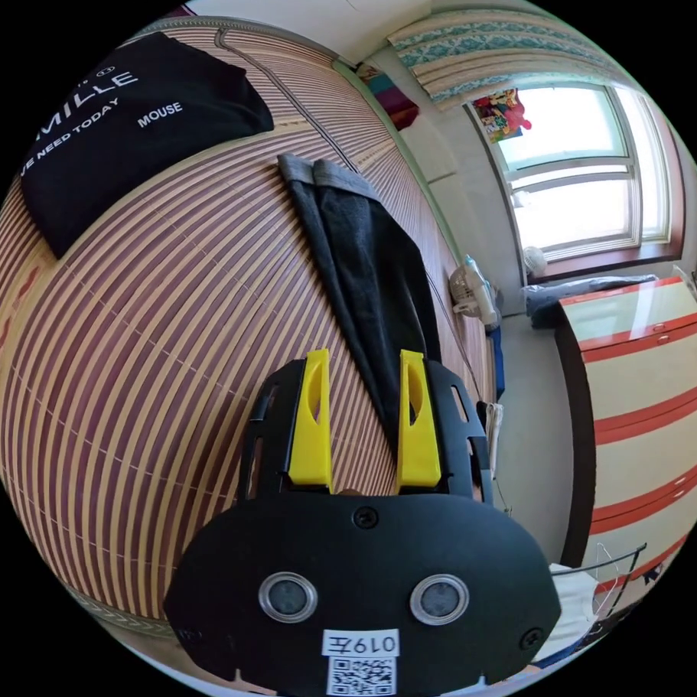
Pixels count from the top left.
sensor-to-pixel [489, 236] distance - 174.5 centimeters
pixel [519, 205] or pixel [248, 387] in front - Pixel [248, 387]
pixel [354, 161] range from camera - 45.5 centimeters
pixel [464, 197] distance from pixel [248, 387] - 229.8 centimeters
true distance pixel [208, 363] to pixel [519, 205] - 275.2 centimeters
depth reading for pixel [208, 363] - 14.2 centimeters
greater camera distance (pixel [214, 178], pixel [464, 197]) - Pixel [464, 197]
